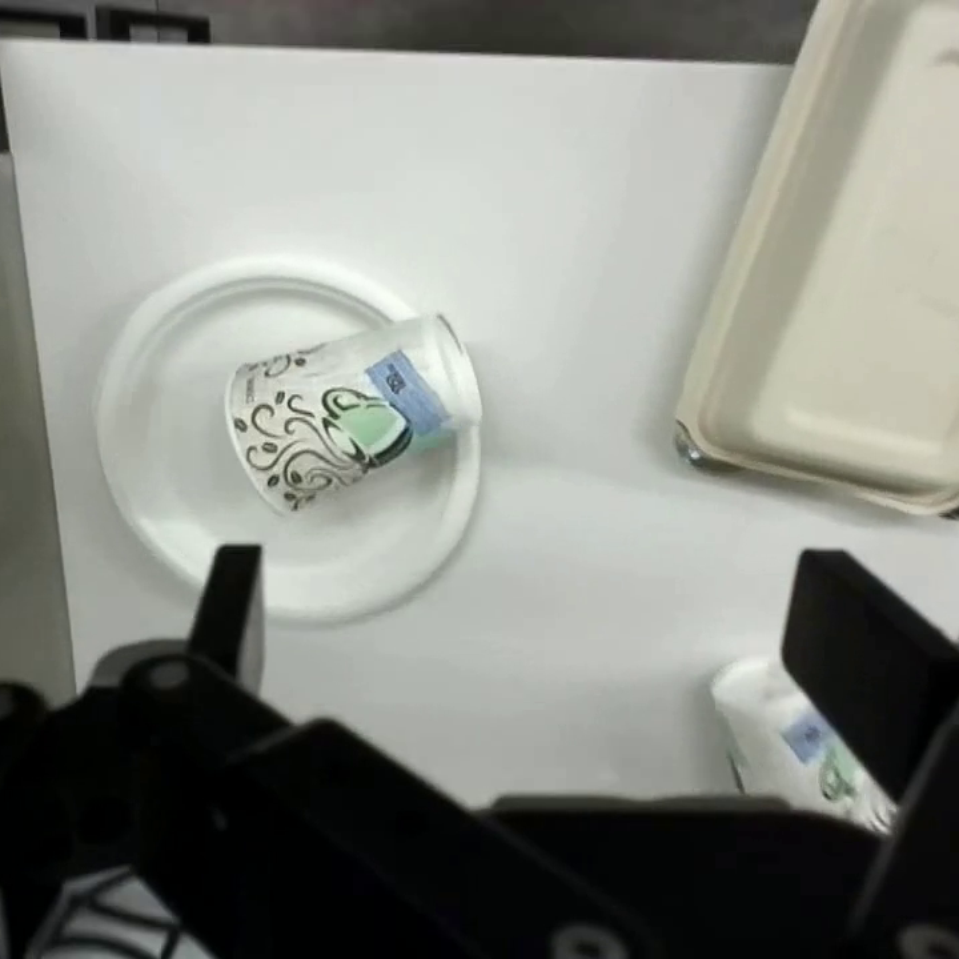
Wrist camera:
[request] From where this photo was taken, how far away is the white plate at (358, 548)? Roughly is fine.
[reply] 60 cm
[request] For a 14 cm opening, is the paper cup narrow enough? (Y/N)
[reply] Y
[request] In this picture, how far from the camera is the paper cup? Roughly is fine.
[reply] 52 cm
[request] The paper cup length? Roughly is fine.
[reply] 14 cm
